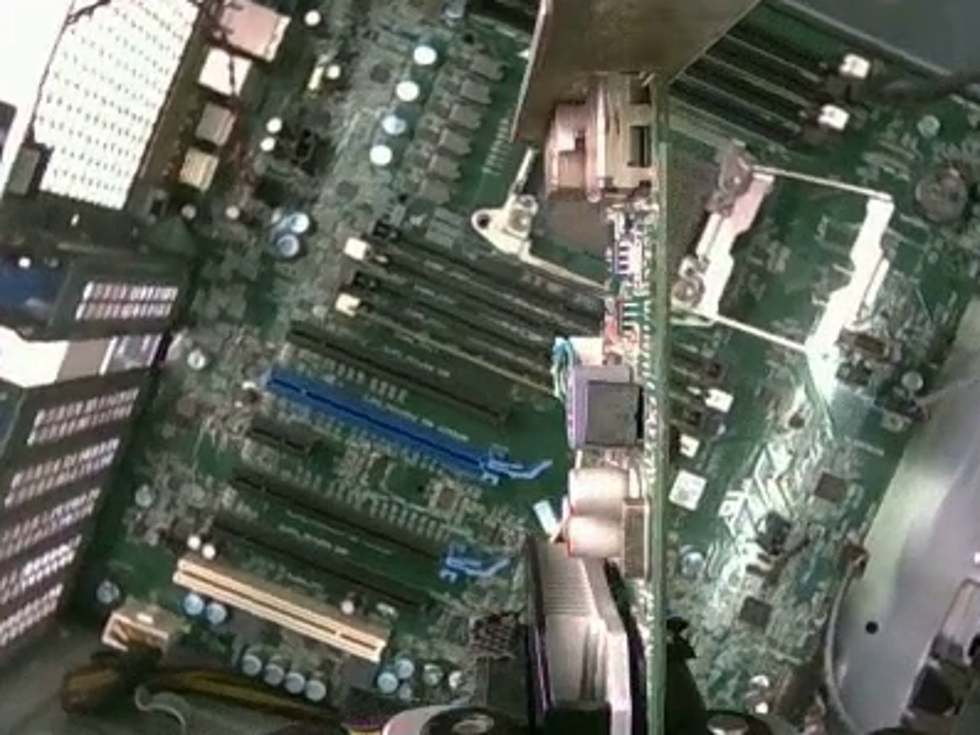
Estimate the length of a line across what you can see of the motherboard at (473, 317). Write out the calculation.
Real size: about 30.6 cm
Edge pixels: (147, 186), (887, 484)
Size in the image = sqrt((887 - 147)^2 + (484 - 186)^2) = 798 px
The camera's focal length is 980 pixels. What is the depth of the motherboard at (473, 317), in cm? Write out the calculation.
Distance = focal length * real size / size in the image = 980 * 30.6 / 798 = 37.6 cm
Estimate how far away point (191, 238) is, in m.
0.375
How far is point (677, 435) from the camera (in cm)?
37.9
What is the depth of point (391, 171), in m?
0.374
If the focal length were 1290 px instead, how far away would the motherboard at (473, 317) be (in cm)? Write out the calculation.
Distance = focal length * real size / size in the image = 1290 * 30.6 / 798 = 49.5 cm
